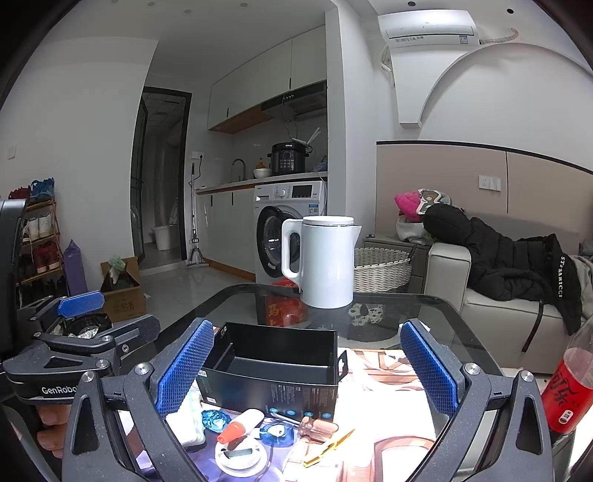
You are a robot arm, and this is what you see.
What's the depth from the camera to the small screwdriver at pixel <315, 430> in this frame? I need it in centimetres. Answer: Maybe 19.9 centimetres.
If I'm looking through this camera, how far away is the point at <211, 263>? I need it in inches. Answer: Its depth is about 96.3 inches.
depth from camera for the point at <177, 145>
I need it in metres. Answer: Estimated at 2.459 metres.
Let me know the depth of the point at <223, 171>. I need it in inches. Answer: About 103.8 inches from the camera.
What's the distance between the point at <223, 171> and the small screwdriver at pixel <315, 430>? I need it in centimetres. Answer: Around 295.7 centimetres, point to point.
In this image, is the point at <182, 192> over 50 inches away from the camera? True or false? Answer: True.
